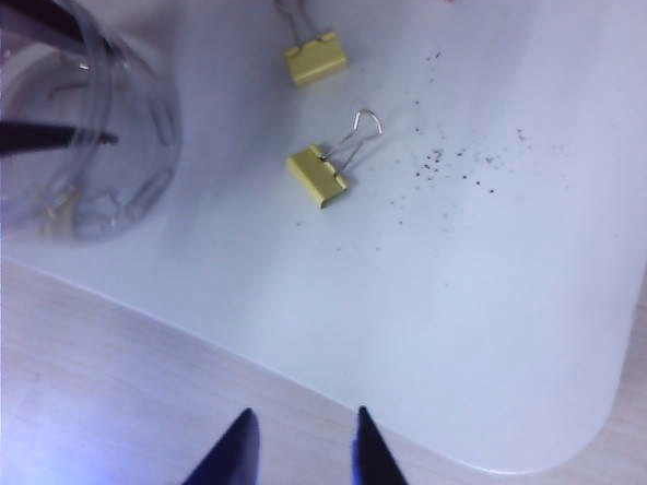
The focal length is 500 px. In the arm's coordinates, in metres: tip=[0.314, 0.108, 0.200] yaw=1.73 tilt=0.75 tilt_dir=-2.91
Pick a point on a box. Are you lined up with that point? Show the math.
Box: pixel (89, 146)
Going straight down, the gripper lands at: (357, 362)
Offset right in the image ≈ -0.128 m
Offset up in the image ≈ 0.097 m
Image right, in the arm's axes = (cos(yaw), sin(yaw)) = (cos(1.73), sin(1.73)) = (-0.159, 0.987)
Image up, in the arm's axes = (-sin(yaw), cos(yaw)) = (-0.987, -0.159)
Move = offset right × image right + offset up × image up = -0.128 × (-0.159, 0.987) + 0.097 × (-0.987, -0.159) = (-0.075, -0.142) m
Target = tip + move = (0.314, 0.108) + (-0.075, -0.142) = (0.239, -0.034) m
Distance to move = √((-0.075)² + (-0.142)²) = 0.161 m
Lined up (within 0.02 m)? 0.161 ≥ 0.02, so no
